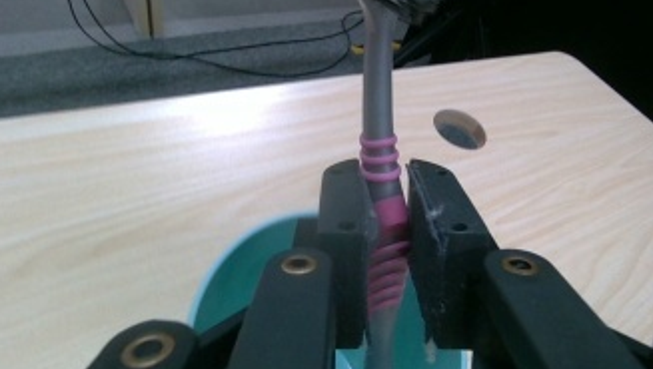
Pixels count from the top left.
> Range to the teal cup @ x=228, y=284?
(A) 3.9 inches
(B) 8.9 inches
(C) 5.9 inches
(C) 5.9 inches
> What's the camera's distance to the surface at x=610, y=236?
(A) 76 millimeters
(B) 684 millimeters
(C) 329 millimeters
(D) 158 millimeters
(C) 329 millimeters
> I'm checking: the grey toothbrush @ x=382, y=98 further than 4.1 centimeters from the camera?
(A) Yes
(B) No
(A) Yes
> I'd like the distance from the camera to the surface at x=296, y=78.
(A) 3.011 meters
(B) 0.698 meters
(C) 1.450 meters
(C) 1.450 meters
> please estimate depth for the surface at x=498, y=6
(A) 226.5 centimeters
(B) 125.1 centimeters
(B) 125.1 centimeters
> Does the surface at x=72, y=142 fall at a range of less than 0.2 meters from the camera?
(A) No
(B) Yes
(A) No
